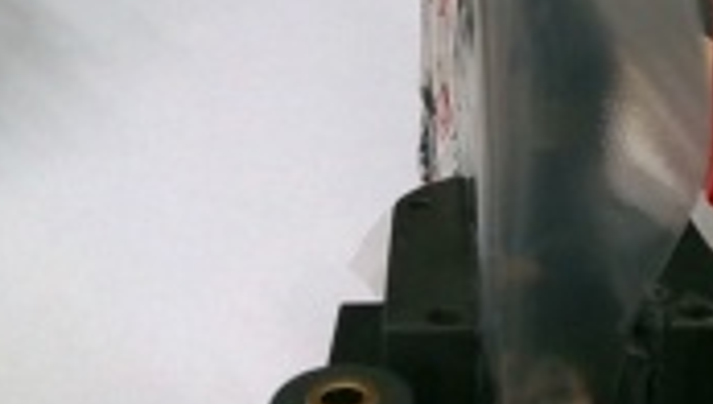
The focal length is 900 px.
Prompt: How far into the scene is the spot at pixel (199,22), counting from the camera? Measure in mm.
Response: 583 mm

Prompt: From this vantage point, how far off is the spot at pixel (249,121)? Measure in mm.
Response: 514 mm

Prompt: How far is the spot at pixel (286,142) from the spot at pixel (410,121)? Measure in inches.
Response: 2.7 in

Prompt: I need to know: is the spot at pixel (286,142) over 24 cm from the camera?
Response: Yes

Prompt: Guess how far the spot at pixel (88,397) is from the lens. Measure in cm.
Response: 39.7 cm

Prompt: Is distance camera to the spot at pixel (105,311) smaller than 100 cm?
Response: Yes

